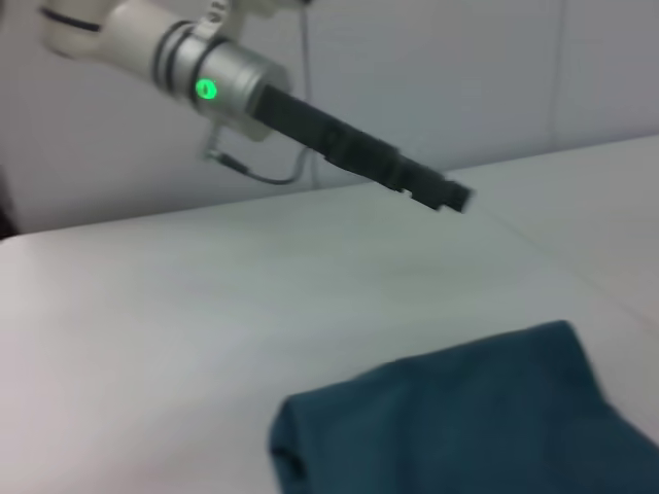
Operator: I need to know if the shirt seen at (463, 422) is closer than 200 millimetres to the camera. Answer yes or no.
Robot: No.
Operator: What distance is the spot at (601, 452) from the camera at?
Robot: The spot at (601, 452) has a depth from the camera of 437 millimetres.
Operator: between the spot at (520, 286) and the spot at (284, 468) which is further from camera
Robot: Of the spot at (520, 286) and the spot at (284, 468), the one sitting further away is the spot at (520, 286).
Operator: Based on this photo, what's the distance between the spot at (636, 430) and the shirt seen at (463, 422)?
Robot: Straight-line distance, the spot at (636, 430) to the shirt seen at (463, 422): 123 millimetres.
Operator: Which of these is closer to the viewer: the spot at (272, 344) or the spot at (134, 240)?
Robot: Between the spot at (272, 344) and the spot at (134, 240), the one that comes first in depth is the spot at (272, 344).
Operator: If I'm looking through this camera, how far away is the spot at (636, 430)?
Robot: The z-distance from the camera to the spot at (636, 430) is 455 millimetres.
